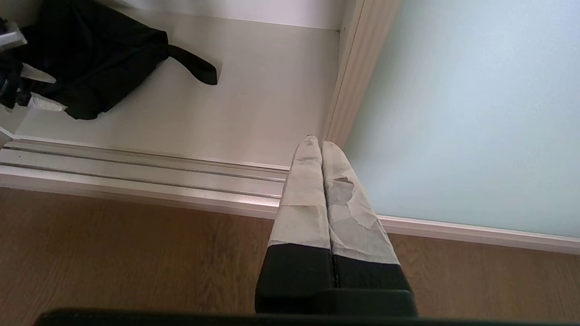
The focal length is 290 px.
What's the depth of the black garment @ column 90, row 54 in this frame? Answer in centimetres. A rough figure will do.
69

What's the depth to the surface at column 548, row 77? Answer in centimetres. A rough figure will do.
24

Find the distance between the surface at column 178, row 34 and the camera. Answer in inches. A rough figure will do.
33

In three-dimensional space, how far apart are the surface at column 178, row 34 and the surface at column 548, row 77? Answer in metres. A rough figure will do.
0.85

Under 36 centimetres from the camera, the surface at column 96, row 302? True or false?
False

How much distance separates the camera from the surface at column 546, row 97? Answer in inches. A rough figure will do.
10

